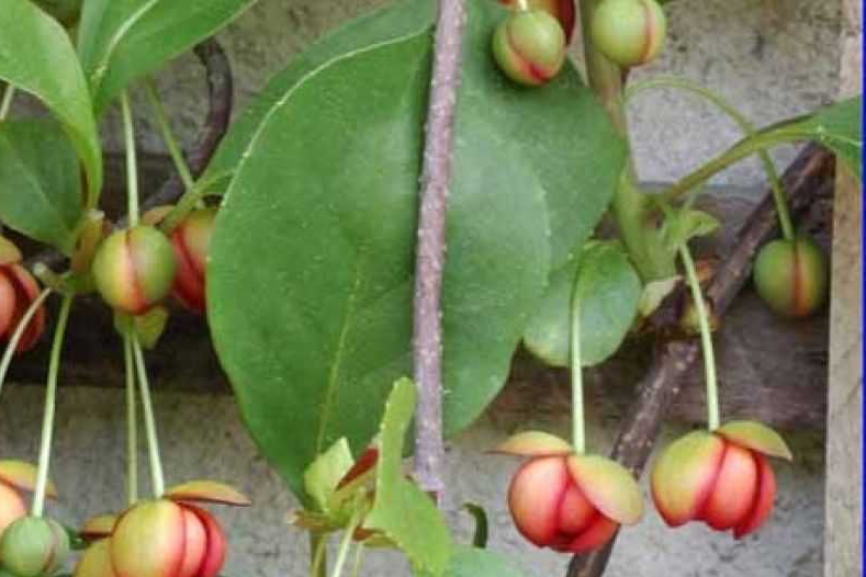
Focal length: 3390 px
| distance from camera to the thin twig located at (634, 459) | 0.440 meters |
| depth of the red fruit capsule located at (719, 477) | 0.407 meters |
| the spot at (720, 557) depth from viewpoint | 0.482 meters |
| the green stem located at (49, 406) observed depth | 0.425 meters |
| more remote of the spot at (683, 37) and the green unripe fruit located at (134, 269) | the spot at (683, 37) |
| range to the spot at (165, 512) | 0.400 meters |
